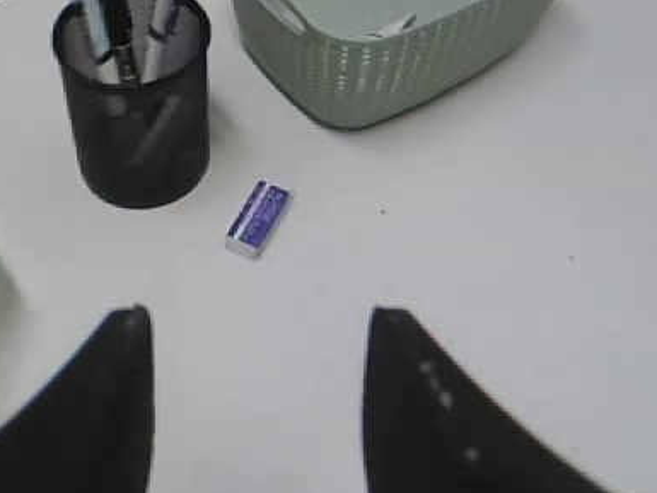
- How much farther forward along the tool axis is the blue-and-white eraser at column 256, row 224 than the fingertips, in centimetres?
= 31.1
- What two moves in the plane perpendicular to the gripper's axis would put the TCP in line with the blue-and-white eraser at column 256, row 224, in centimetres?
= right by 0.5 / down by 13.0
